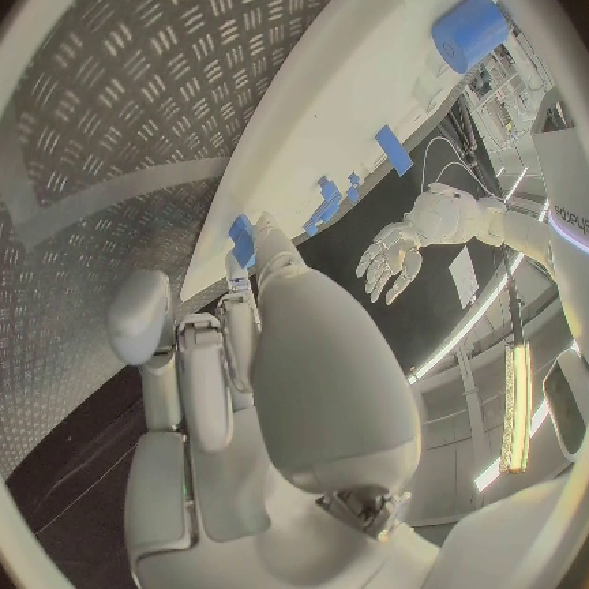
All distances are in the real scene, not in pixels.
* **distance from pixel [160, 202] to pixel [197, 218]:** 0.031 m
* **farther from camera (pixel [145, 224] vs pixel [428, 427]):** pixel [428, 427]
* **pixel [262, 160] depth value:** 0.075 m
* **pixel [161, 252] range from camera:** 0.090 m
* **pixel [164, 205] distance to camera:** 0.068 m
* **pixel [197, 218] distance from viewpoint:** 0.095 m
